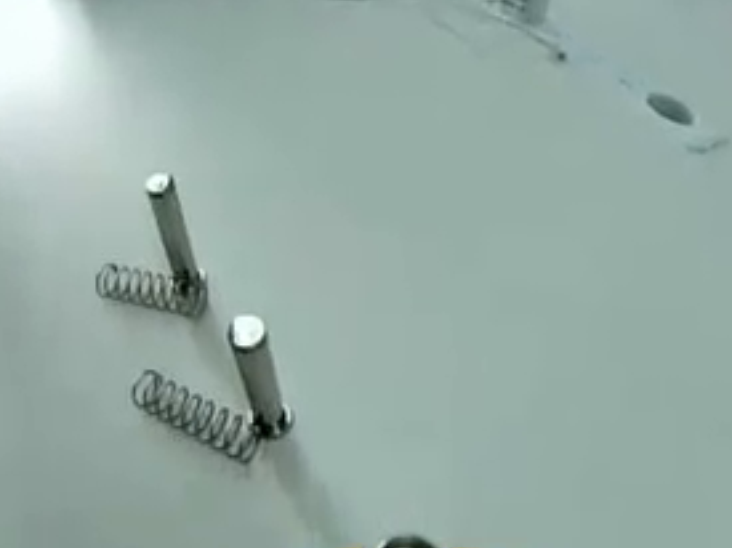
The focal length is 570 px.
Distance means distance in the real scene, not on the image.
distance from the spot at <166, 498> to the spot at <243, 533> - 31 mm
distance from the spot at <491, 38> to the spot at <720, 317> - 300 mm
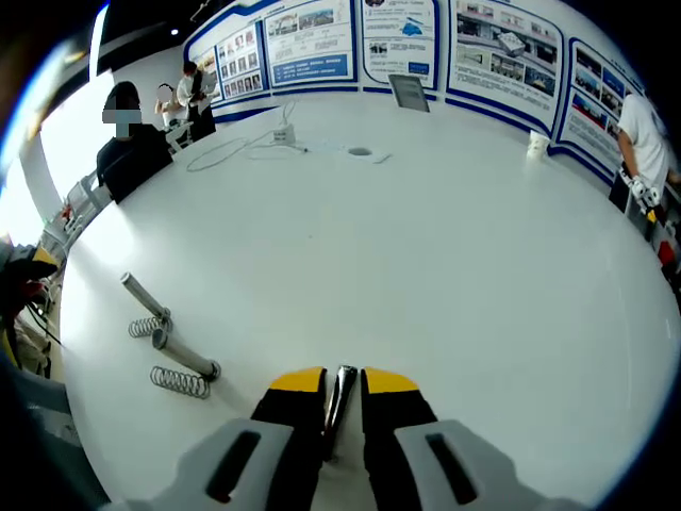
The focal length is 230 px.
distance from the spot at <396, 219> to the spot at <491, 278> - 109 mm
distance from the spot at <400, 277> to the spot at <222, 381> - 152 mm
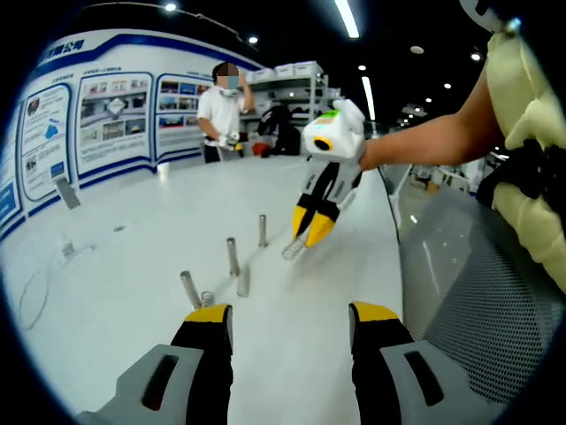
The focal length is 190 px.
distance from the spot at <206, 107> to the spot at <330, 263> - 1550 mm
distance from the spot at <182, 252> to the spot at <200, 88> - 2736 mm
